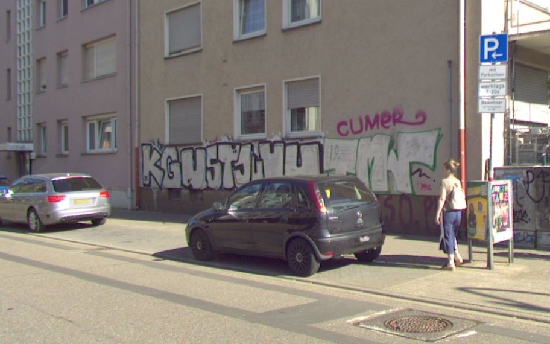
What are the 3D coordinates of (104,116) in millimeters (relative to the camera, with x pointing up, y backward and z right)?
(2034, -23442, -6235)

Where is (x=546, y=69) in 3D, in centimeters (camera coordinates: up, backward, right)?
(227, -1301, 618)

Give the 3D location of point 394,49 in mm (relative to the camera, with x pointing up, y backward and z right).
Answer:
(2581, -12832, 2611)

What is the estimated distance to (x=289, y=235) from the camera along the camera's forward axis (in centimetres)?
878

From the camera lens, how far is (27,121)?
29552 mm

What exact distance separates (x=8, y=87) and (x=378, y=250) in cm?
2669

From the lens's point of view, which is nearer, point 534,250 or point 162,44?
point 534,250

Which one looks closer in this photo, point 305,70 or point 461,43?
point 461,43

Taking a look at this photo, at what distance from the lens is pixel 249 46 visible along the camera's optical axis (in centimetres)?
1669

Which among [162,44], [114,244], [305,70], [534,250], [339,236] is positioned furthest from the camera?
[162,44]

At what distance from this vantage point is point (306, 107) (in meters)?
15.1

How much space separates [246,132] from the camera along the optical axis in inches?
682

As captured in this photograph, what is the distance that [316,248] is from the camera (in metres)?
8.49

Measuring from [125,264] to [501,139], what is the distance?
24.3ft

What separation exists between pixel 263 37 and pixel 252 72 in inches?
37.9

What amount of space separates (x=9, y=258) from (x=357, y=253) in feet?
22.5

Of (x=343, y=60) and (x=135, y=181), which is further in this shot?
(x=135, y=181)

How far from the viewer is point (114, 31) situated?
22491mm

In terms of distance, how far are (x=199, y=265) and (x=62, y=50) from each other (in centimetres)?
1839

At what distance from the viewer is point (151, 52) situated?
817 inches

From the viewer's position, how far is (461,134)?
11.4 m

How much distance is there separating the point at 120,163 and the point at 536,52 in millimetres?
14944

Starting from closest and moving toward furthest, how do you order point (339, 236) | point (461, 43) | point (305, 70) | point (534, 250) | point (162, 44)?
point (339, 236)
point (534, 250)
point (461, 43)
point (305, 70)
point (162, 44)
